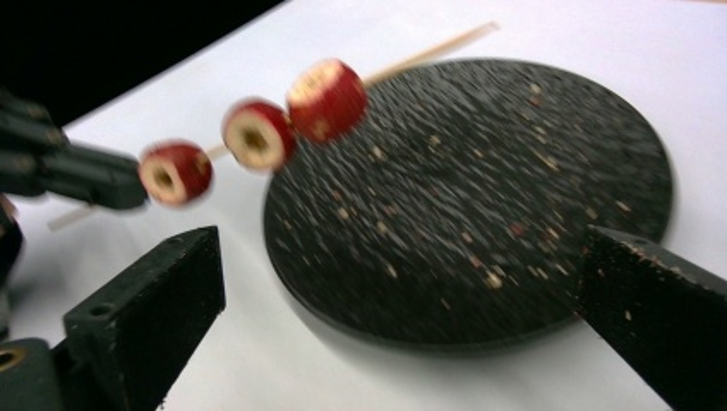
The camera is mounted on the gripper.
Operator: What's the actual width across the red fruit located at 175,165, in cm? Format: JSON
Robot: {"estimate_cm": 3.1}
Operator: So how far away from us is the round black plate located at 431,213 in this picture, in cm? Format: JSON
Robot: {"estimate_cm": 20.1}
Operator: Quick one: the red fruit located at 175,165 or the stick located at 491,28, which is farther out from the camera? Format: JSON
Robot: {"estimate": "stick"}
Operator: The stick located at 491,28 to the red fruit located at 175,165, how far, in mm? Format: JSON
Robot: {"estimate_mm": 290}
